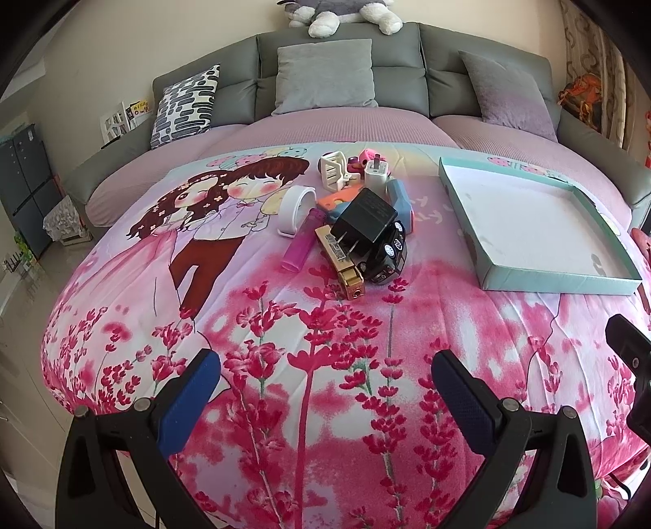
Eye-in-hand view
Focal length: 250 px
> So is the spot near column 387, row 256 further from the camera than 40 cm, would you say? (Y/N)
N
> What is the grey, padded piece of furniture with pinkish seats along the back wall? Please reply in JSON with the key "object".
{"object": "sofa"}
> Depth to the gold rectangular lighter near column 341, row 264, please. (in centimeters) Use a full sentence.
The distance from the camera to the gold rectangular lighter near column 341, row 264 is 20.2 cm.
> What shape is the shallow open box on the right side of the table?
It is rectangular.
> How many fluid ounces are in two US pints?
There are 32 US fluid ounces in two US pints.
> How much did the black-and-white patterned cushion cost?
I can't tell its price from the photo.
